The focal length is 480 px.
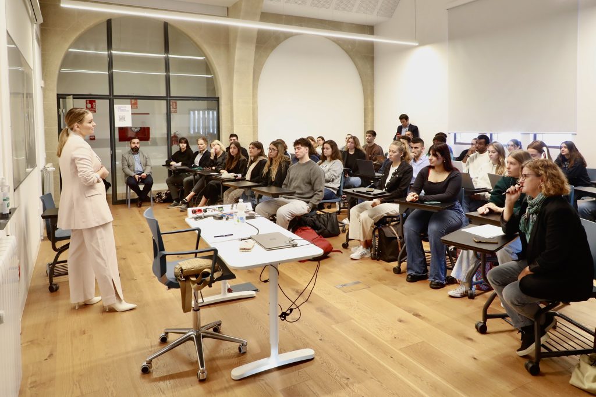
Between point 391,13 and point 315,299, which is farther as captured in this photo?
point 391,13

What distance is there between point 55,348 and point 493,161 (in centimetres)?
495

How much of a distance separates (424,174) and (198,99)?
280 inches

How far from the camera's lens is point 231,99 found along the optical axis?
35.3 ft

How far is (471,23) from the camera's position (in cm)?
999

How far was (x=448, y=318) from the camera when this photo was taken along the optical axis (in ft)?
11.9

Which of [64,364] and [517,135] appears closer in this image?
[64,364]

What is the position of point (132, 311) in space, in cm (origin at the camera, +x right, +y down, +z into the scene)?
(-135, 92, 390)

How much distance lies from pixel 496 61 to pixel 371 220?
20.2 feet

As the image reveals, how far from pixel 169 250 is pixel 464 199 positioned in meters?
3.58

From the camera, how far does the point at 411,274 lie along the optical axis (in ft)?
14.8

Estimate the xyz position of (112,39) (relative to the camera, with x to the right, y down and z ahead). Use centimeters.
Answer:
(-379, -326, 973)

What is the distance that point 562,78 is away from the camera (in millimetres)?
8367

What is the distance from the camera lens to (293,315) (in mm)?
3746

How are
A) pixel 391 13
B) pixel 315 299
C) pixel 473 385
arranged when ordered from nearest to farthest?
pixel 473 385 < pixel 315 299 < pixel 391 13

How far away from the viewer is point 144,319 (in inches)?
146

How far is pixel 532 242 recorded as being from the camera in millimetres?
2848

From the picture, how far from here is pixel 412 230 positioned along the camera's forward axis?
14.9 ft

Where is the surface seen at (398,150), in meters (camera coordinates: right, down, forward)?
(1.14, -0.55, 5.39)

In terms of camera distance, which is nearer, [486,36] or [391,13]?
[486,36]

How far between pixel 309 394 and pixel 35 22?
737 centimetres

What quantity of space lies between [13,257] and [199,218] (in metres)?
1.55

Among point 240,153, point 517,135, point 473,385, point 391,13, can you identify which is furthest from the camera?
point 391,13
